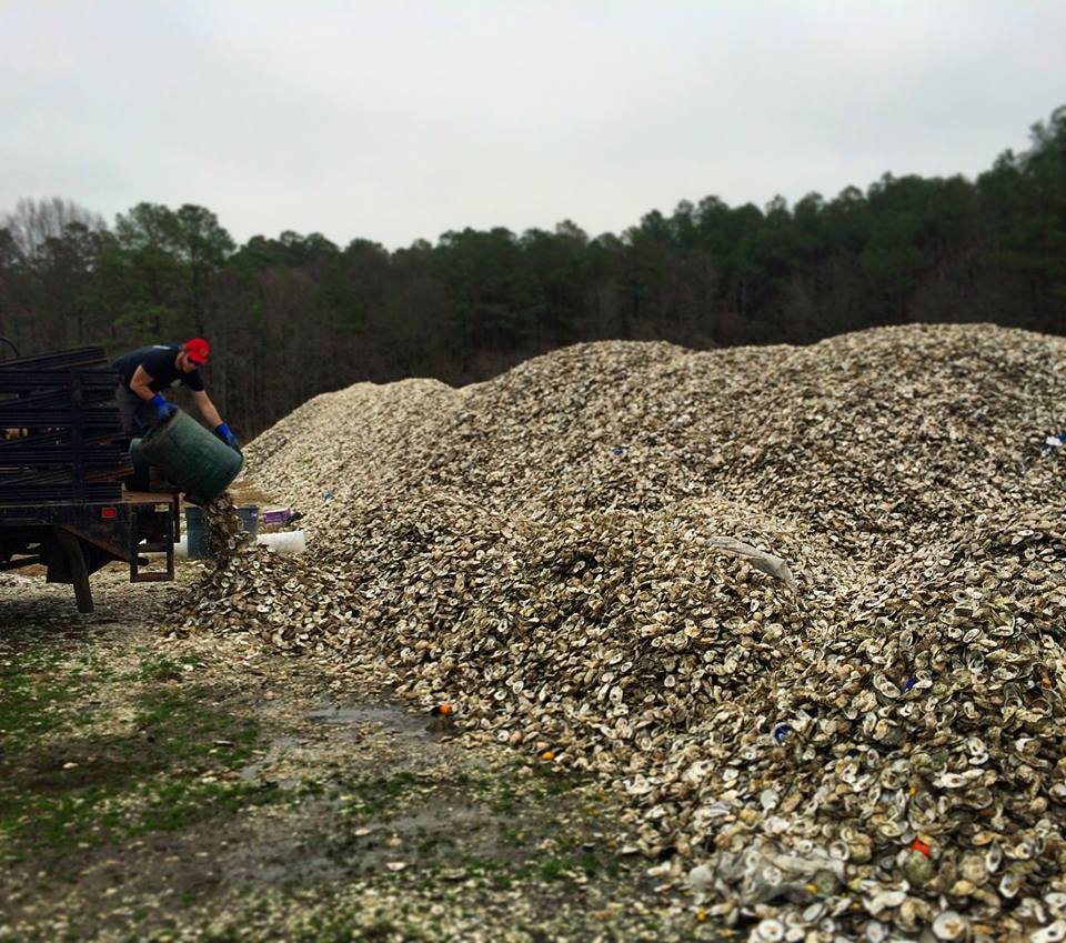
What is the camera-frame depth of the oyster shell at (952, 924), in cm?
414.5
